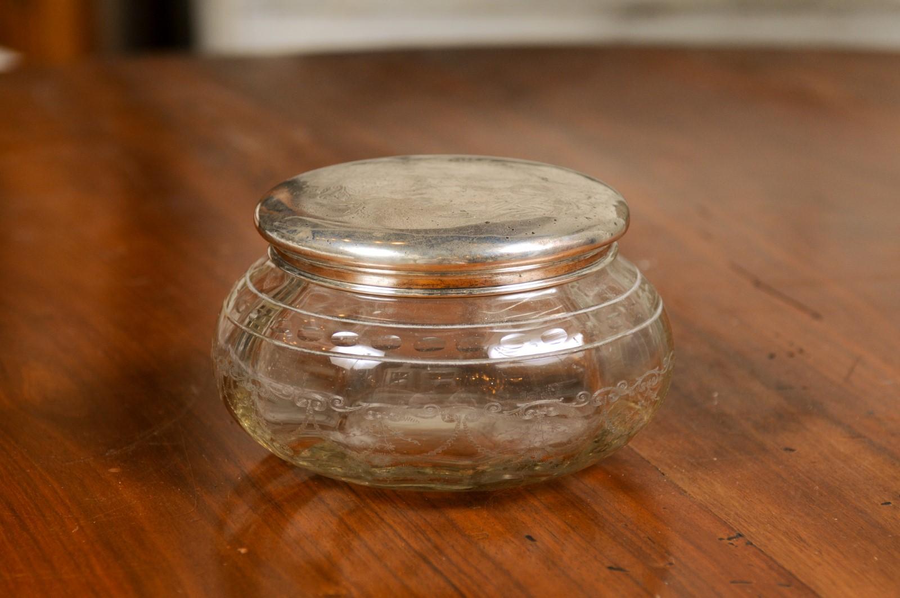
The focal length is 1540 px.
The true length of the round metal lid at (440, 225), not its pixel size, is 97 millimeters.
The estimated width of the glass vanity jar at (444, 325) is 118 millimeters.
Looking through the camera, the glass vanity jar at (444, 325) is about 400 millimeters away.
